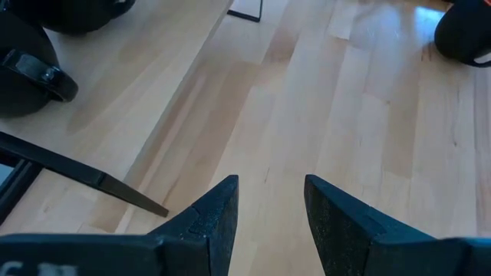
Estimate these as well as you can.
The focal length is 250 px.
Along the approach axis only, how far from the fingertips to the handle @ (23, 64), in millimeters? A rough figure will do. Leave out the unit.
95
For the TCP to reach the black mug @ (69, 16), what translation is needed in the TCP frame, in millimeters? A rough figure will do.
left 184; up 87; forward 168
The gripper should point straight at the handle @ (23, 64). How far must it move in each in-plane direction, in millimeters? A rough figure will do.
left 178; up 47
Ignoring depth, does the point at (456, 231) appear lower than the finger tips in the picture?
yes
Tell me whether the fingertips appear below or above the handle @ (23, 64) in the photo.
below
